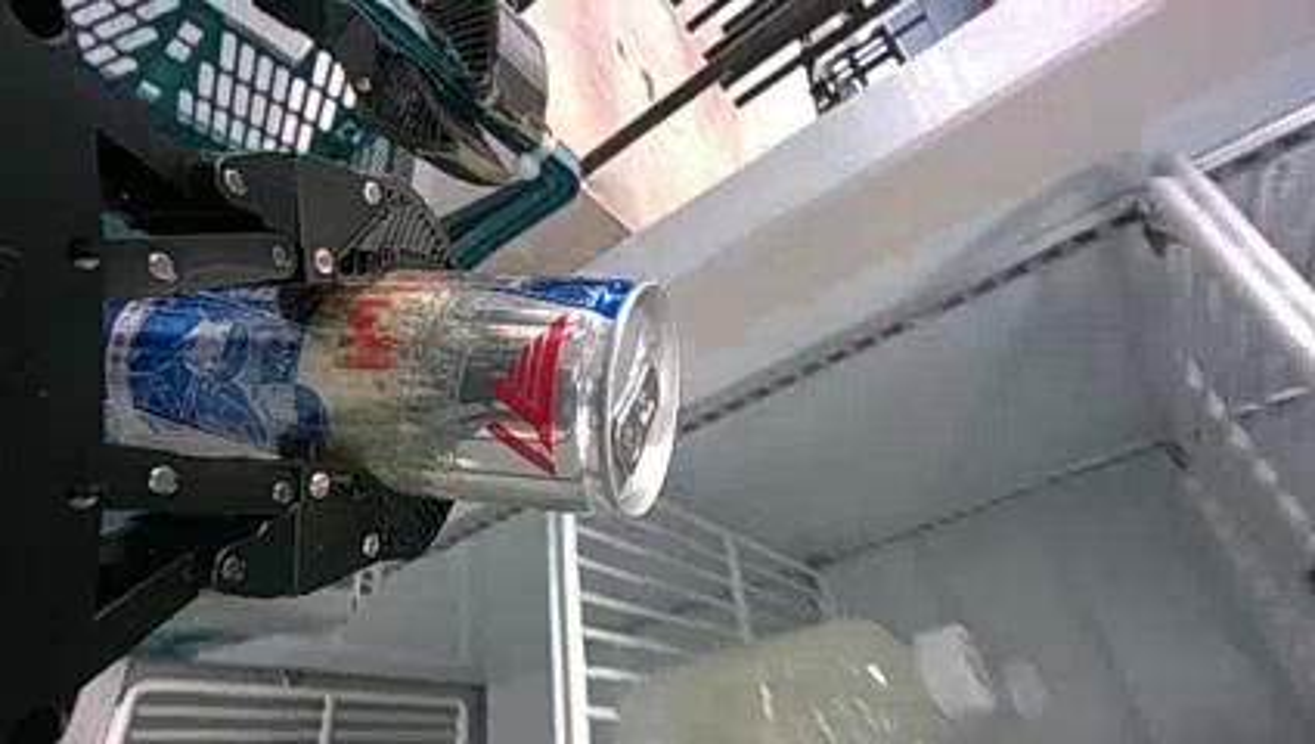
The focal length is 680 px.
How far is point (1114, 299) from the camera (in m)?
0.31
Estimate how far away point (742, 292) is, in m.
0.28
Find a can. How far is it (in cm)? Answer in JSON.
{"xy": [485, 385], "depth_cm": 12.9}
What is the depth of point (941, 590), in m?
0.53
